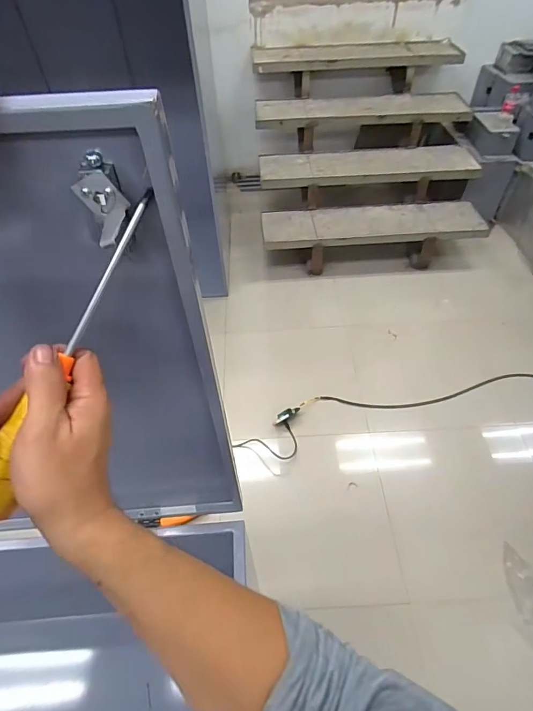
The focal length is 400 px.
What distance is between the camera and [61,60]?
1.88 metres

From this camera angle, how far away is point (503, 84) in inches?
85.73

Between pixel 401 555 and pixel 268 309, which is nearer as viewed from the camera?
pixel 401 555

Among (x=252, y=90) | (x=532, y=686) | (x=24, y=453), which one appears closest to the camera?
(x=24, y=453)

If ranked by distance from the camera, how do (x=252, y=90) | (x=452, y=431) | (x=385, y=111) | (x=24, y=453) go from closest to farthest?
(x=24, y=453) → (x=452, y=431) → (x=385, y=111) → (x=252, y=90)

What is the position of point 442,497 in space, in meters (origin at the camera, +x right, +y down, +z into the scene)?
(0.607, 0.489, 1.391)

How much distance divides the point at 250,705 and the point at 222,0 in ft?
8.71

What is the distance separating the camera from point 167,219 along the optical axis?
298mm

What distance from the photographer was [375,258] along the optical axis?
2.19 meters

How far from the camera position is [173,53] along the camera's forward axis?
1.90 m

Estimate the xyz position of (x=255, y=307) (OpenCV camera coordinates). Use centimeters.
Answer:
(-6.7, -29.2, 245.3)

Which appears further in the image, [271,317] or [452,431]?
[271,317]

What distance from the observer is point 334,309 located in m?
2.27

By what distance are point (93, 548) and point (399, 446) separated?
55.75 inches

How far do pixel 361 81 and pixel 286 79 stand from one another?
41.1 cm

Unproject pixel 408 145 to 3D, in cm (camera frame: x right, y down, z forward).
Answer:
(77.2, -114.1, 219.0)

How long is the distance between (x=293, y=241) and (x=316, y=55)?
0.99m

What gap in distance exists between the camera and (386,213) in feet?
6.83

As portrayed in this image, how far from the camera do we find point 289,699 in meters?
0.26

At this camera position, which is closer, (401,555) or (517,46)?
(401,555)

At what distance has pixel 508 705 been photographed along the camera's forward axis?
1160mm

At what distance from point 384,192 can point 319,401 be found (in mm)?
1344

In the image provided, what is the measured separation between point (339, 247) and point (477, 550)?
1.47m
